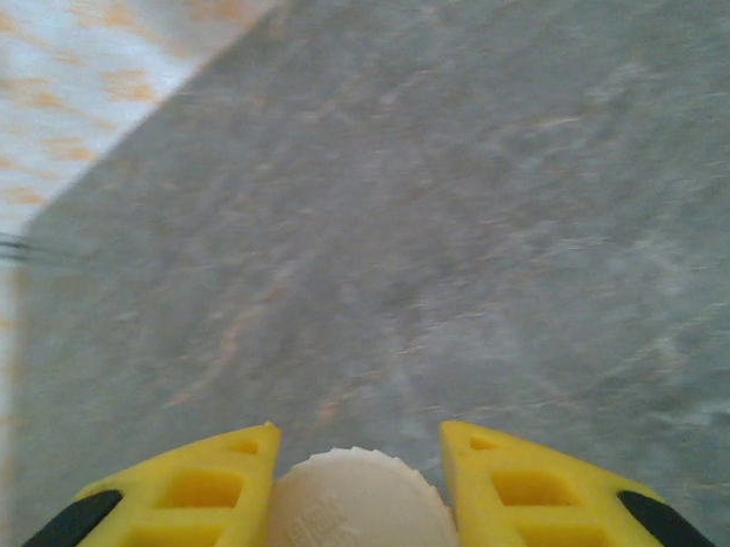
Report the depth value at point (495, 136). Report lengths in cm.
Around 25.7 centimeters.
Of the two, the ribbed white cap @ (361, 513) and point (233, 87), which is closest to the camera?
Closer: the ribbed white cap @ (361, 513)
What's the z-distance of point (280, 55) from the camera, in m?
Estimated at 0.382 meters.
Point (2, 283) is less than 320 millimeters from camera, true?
no
